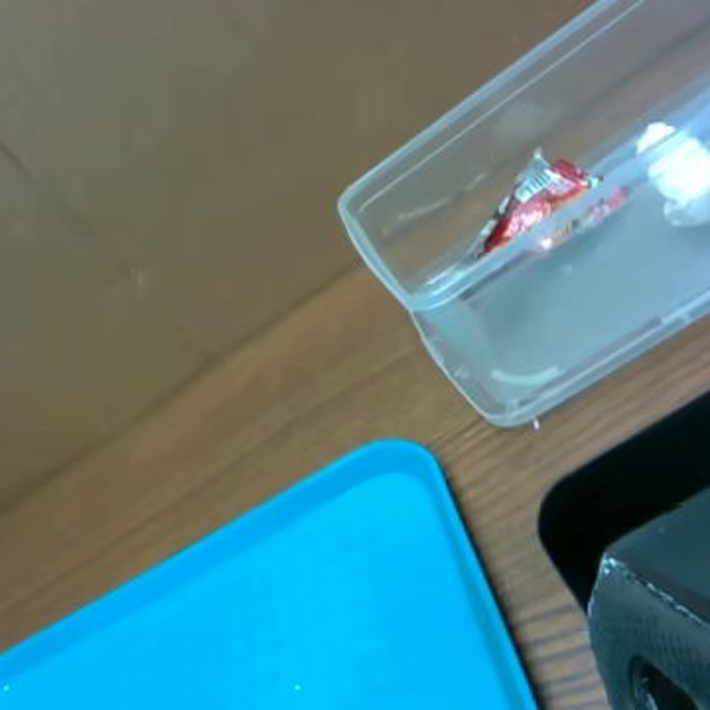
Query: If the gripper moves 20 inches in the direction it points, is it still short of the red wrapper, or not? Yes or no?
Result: No
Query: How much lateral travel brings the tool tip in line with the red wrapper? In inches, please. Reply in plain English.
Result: Estimate: 7.3 inches right.
